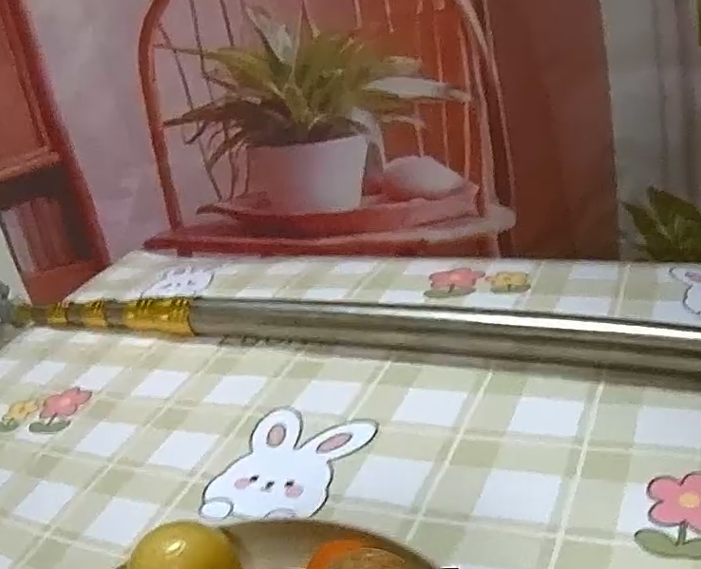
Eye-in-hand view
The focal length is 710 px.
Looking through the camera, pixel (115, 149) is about 86.9cm away.
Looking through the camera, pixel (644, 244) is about 70.8cm away.
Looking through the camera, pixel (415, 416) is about 38.7cm away.
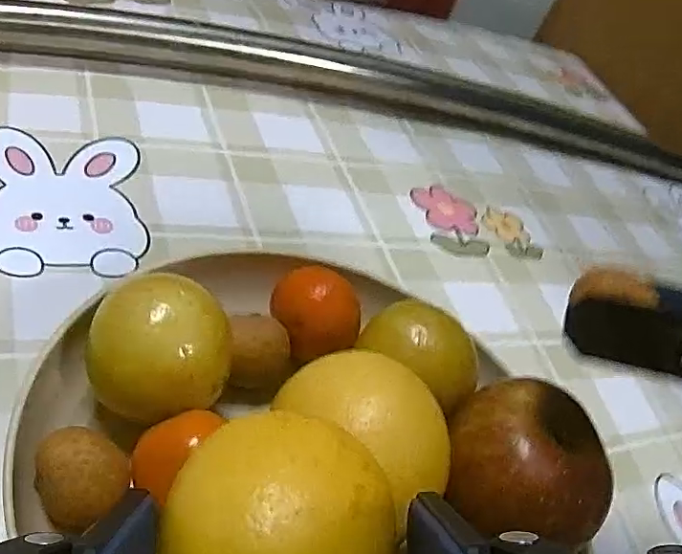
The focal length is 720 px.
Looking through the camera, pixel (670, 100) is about 70.3cm away.
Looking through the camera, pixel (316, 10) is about 54.0cm away.
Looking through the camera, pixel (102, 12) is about 35.8cm away.
